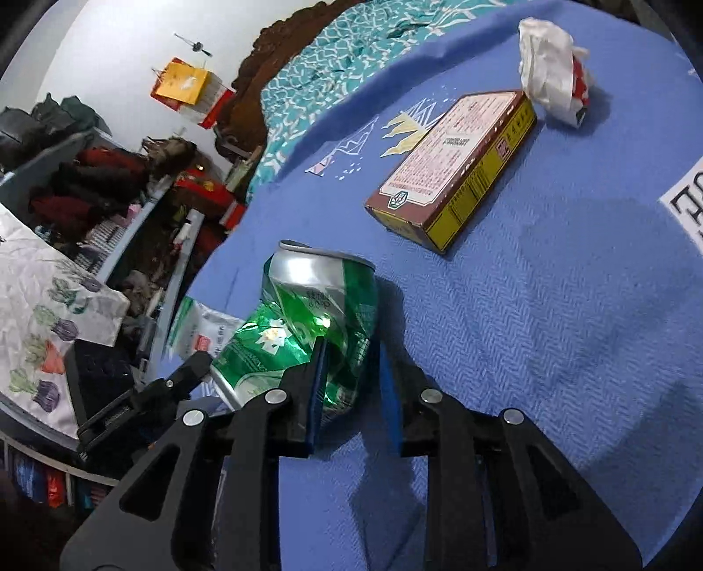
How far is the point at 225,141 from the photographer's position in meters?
1.784

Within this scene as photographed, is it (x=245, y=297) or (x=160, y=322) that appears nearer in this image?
(x=245, y=297)

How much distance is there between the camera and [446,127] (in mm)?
147

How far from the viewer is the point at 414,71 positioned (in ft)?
0.973

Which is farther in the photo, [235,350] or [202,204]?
[202,204]

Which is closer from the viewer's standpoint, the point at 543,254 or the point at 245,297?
the point at 543,254

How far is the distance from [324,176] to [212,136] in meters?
2.092

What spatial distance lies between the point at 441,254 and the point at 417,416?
86 millimetres

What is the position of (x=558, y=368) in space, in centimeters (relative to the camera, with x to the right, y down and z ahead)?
(7.4, 3.1, 7.2)

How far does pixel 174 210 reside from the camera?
168.1cm

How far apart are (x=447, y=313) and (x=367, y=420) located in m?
0.064

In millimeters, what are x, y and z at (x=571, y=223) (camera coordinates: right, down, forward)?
(97, -26, 89)

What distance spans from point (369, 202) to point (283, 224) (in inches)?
8.08

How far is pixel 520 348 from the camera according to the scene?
0.284 ft

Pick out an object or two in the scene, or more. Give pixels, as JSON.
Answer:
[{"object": "crumpled white bag", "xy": [549, 70]}]

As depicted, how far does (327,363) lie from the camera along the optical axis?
0.112m

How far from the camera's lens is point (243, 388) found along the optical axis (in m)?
0.118

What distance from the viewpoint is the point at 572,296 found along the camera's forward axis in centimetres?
7.9
